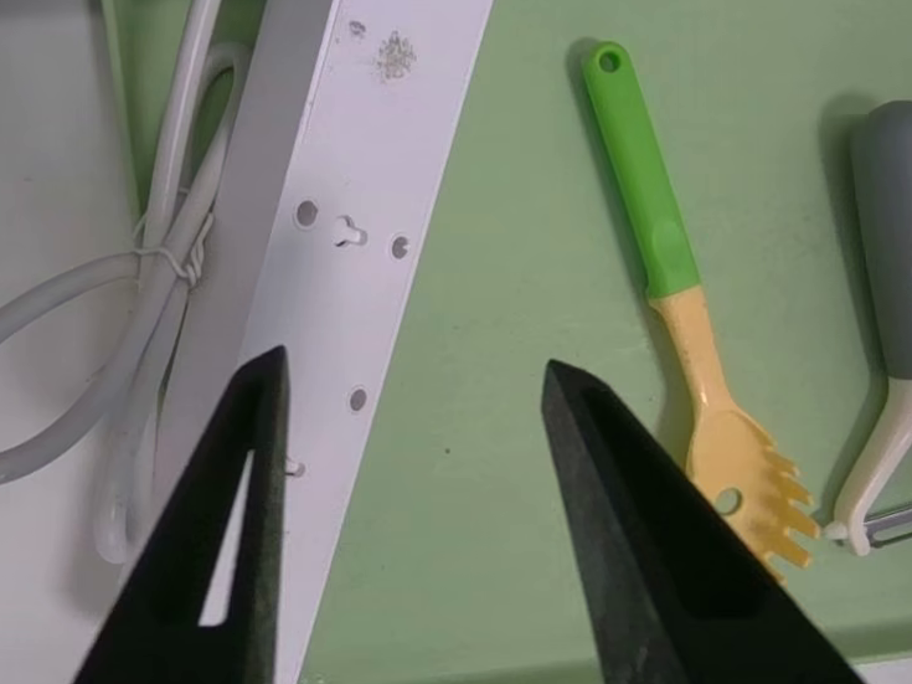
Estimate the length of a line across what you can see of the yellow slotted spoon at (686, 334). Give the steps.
Physical size ≈ 16.1 cm
Opposite edges: (589, 97), (778, 555)
Size in the image = sqrt((778 - 589)^2 + (555 - 97)^2) = 495 px
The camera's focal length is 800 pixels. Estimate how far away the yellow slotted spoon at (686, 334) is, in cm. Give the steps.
Depth = focal length * physical size / size in the image = 800 * 16.1 / 495 = 26.0 cm
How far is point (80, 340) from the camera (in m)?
0.246
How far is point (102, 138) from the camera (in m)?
0.237
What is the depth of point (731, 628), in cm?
8.4
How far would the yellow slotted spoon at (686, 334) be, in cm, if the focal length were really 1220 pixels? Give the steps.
Depth = focal length * physical size / size in the image = 1220 * 16.1 / 495 = 39.7 cm
